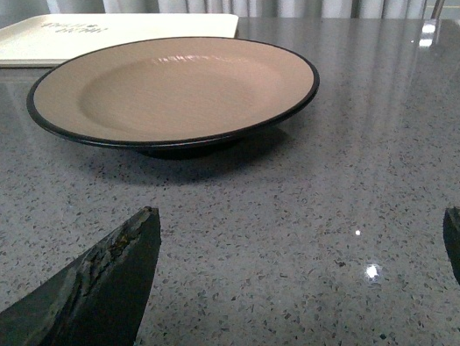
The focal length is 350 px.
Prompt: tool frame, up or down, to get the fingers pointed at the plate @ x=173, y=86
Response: down

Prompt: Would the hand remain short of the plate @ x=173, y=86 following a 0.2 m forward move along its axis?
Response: yes

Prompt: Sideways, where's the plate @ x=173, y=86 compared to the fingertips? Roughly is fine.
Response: left: 10 cm

